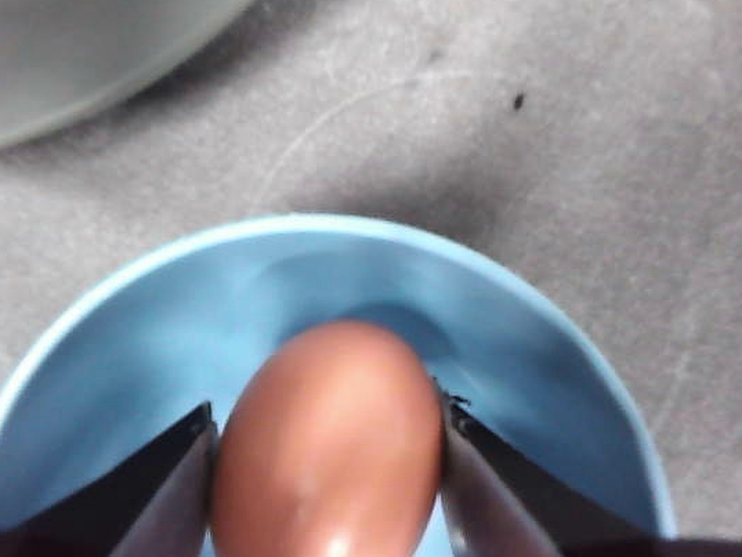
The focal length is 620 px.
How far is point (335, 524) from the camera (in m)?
0.099
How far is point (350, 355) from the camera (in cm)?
11.5
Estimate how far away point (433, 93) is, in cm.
16.1
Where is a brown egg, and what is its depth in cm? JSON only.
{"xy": [326, 469], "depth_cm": 10.2}
